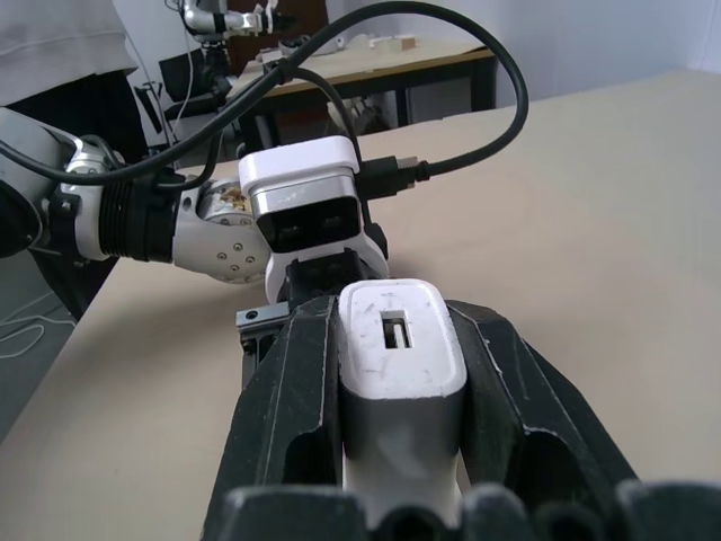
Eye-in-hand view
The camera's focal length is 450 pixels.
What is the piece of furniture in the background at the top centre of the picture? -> A table
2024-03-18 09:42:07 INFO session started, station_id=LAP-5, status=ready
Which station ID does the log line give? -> LAP-5
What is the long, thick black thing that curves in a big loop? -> It is a black cable.
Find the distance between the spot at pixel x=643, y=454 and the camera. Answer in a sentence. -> From where the picture was taken, the spot at pixel x=643, y=454 is about 7.2 in away.
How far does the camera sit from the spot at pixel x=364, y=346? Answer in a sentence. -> Measured from the camera, the spot at pixel x=364, y=346 is 3.2 in away.
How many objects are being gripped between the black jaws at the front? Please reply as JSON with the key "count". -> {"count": 1}
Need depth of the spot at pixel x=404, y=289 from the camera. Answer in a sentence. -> The depth at the spot at pixel x=404, y=289 is 3.8 in.
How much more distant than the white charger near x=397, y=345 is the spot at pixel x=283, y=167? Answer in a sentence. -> The spot at pixel x=283, y=167 is farther from the camera than the white charger near x=397, y=345 by 4.0 in.
